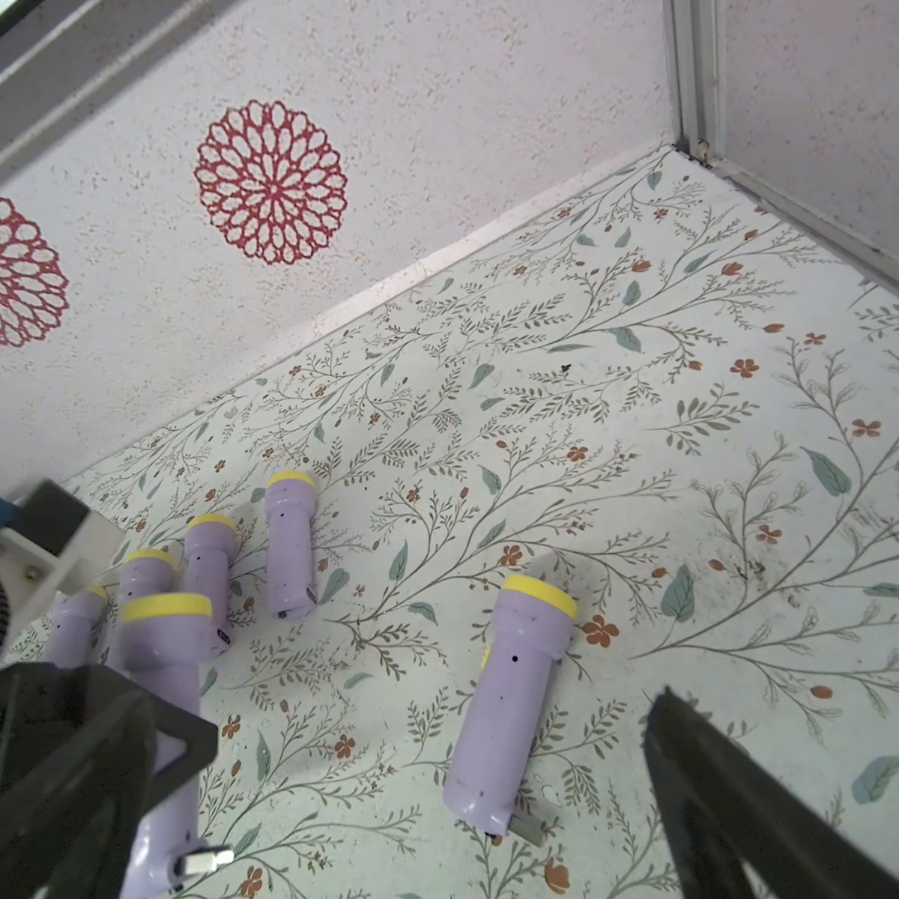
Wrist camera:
Input: Project the fingertip-to-small plug at (201,864) vector onto the approach axis: how long is it in centimetres? Number only.
Output: 6.8
Input: my fingertips and the purple flashlight at (164,663): how far apart in centimetres? Number only.
Output: 20.9
Input: For alignment with the small plug at (201,864), what lateral step should the arm take in centimetres?
Output: left by 9.8
